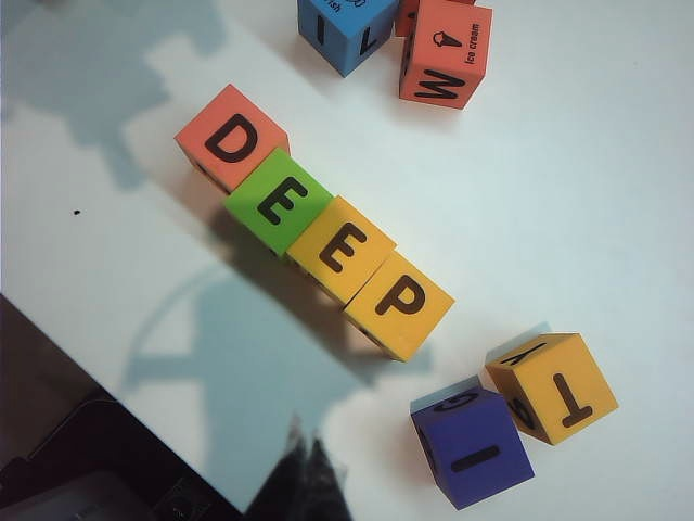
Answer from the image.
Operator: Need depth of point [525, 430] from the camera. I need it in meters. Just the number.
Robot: 0.334
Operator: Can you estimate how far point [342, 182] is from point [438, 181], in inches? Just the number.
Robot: 2.9
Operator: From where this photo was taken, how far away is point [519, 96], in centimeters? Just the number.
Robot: 38.8
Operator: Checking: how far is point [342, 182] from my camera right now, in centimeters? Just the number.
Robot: 36.5
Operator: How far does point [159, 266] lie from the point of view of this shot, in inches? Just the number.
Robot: 13.5
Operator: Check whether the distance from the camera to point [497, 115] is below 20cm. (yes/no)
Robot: No.
